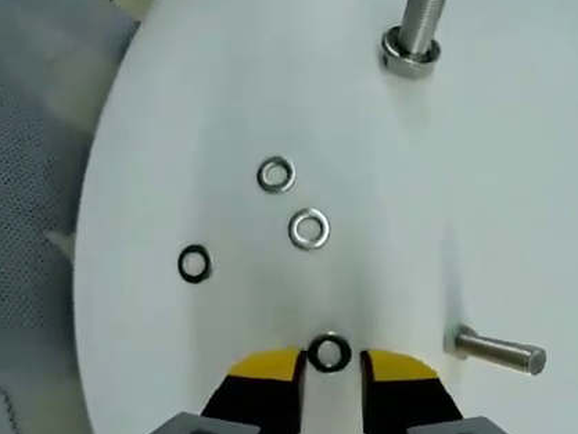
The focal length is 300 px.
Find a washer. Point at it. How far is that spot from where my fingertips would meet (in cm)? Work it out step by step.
Where the fingertips would meet: at (328, 359), depth ≈ 12.5 cm
Washer: at (311, 214), depth ≈ 13.6 cm
Ahead = object depth - fingertip depth = 13.6 - 12.5 = 1.1 cm
Right of the fingertips ≈ -0.8 cm
Down from the fingertips ≈ -6.7 cm
Total distance = sqrt(ahead^2 + right^2 + down^2) = sqrt(1.1^2 + (-0.8)^2 + (-6.7)^2) = 6.8 cm
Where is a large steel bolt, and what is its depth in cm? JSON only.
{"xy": [412, 50], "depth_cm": 13.9}
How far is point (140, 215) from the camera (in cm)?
13.8
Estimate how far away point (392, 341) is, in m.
0.12
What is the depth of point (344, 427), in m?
0.11
